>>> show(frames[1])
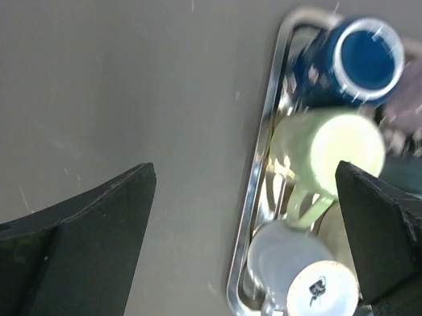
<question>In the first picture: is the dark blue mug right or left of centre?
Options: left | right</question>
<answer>right</answer>
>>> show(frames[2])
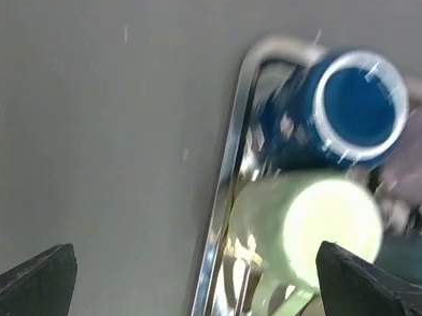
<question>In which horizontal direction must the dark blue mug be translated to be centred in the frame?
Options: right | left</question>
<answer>left</answer>
